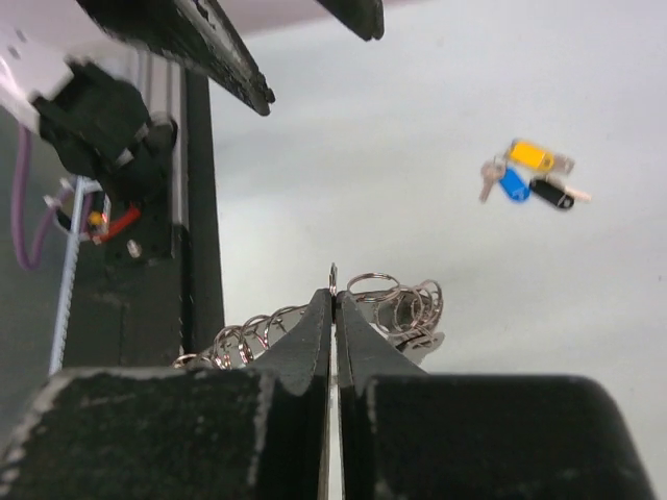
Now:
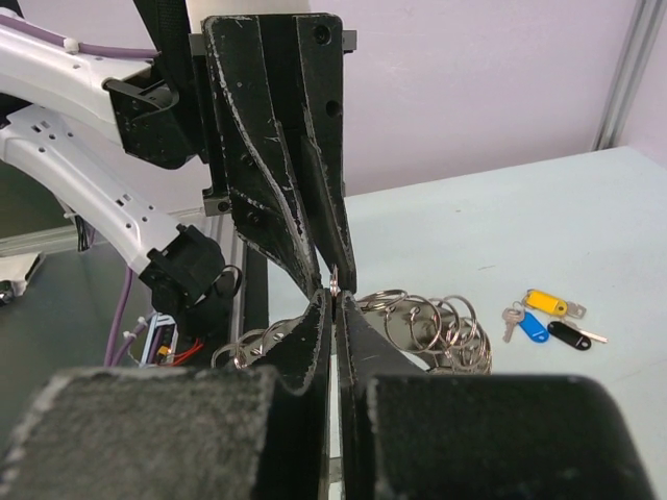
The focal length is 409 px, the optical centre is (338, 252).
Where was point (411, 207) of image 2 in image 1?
[383, 35]
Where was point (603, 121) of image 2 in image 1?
out of view
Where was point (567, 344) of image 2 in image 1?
[548, 202]
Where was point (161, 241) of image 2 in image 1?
[44, 82]
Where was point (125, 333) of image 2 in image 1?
[47, 199]
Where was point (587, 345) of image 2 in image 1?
[569, 204]
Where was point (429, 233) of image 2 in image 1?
[404, 70]
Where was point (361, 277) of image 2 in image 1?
[321, 126]
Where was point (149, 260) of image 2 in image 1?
[37, 112]
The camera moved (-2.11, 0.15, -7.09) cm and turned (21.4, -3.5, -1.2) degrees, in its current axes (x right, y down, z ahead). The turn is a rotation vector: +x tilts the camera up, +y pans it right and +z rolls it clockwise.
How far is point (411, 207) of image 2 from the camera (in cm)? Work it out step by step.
In image 1: (383, 35)
Lens distortion: small
Without the rotation = (383, 35) rotated by (-21.4, 3.5, 1.2) degrees = (405, 205)
Disparity in x = 405 − 411 = -6 px, too small to triangulate
Estimated depth ≈ 71.0 cm
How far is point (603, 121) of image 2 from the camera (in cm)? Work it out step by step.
In image 1: out of view, so can't triangulate
Estimated depth ≈ 78.6 cm
